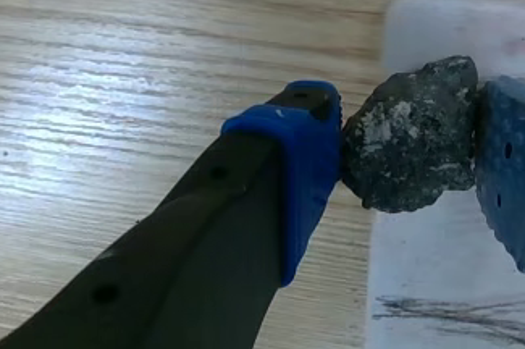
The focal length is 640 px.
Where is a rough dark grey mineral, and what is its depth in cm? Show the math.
Position in the image: (407, 151)
Edges: (343, 134), (472, 134)
Size in pixels = 472 - 343 = 129 px
Real size ≈ 2.7 cm
Depth = focal length × real size / size in pixels = 640 × 2.7 / 129 = 13.4 cm
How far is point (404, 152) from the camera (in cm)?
13.0
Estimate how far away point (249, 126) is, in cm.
11.2
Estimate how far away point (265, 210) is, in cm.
10.6
